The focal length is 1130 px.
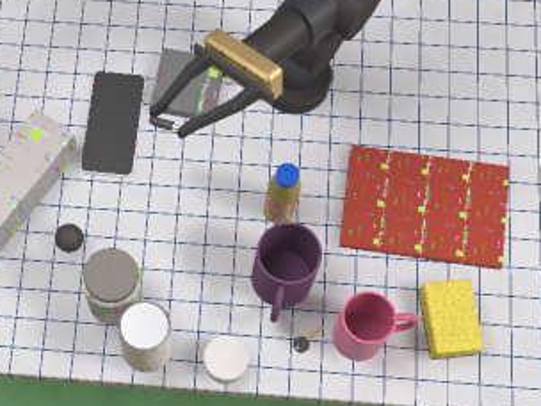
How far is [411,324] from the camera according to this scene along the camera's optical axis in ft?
4.86

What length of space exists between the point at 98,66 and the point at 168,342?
45.7 cm

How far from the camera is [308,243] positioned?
58.38 inches

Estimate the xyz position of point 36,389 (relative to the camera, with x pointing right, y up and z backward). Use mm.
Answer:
(-502, -401, -2389)

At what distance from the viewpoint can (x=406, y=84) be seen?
5.444 feet

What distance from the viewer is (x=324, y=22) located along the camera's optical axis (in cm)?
130.4

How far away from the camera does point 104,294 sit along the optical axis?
54.84 inches

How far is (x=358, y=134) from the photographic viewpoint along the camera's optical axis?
1.63 meters

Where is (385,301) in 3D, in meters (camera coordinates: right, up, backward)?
(0.143, -0.124, -1.446)

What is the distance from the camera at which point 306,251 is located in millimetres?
1513

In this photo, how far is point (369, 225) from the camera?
5.136ft

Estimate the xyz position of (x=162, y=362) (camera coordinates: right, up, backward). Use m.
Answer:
(-0.139, -0.206, -1.456)

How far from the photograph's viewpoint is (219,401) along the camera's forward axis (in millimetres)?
2413
